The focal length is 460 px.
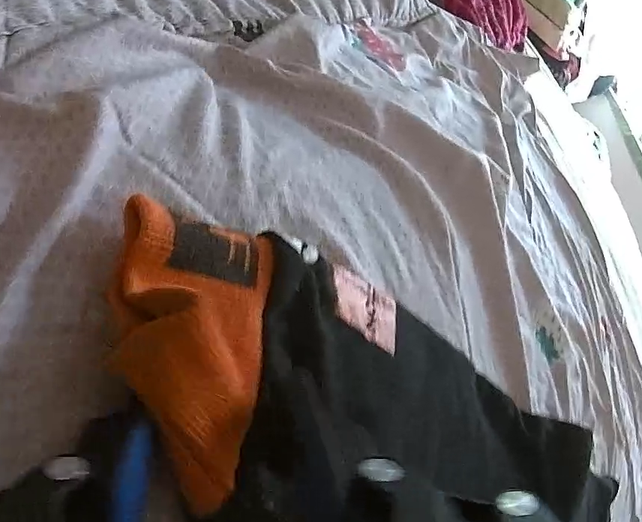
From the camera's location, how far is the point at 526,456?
244mm

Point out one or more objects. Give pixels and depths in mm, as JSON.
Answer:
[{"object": "orange cuff", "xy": [199, 334], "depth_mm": 107}]

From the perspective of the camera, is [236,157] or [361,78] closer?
[236,157]

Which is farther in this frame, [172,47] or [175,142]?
[172,47]

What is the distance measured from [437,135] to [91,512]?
27.1cm

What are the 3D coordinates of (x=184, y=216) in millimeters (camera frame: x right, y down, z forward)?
(-42, -14, 138)

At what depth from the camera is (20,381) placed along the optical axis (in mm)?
85

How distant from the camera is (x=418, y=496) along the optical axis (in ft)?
0.227

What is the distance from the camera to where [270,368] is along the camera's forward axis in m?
0.125

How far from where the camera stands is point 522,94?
0.560m

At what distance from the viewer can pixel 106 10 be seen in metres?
0.156

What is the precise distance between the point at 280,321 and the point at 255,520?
6.1 cm

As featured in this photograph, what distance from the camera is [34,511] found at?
0.054 meters

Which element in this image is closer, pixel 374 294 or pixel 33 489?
pixel 33 489

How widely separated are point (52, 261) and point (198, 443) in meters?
0.058

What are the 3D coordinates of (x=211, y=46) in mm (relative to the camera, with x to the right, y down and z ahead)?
(-47, -100, 194)

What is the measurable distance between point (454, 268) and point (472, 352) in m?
0.049

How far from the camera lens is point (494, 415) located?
0.239 metres
